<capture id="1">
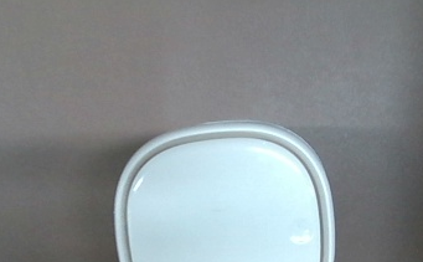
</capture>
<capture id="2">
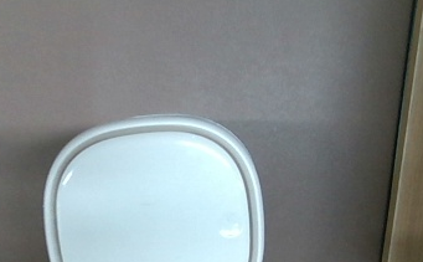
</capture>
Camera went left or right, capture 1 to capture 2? right
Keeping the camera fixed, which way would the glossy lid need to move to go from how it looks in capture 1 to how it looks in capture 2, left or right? left
